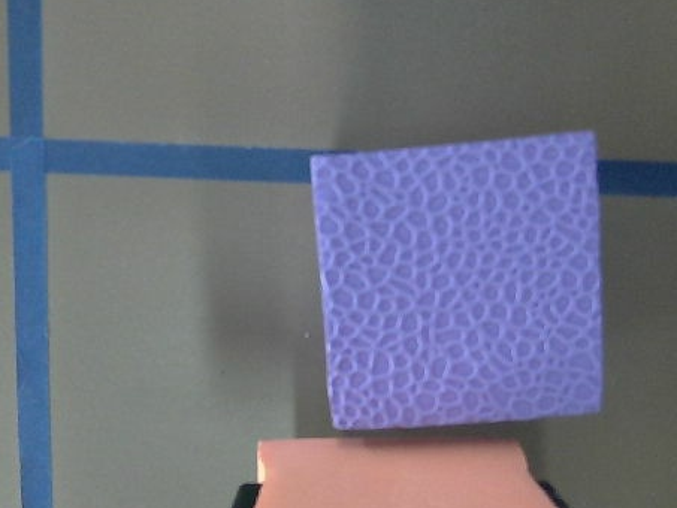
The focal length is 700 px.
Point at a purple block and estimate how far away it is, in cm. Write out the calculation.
Location: (459, 251)
Edge pixels: (452, 145), (473, 422)
Span in pixels = sqrt((473 - 452)**2 + (422 - 145)**2) = 278 px
Real span ~ 5.8 cm
Depth = focal length * real span / span in pixels = 700 * 5.8 / 278 = 14.6 cm
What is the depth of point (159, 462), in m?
0.219
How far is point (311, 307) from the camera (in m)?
0.210
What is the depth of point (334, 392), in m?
0.150
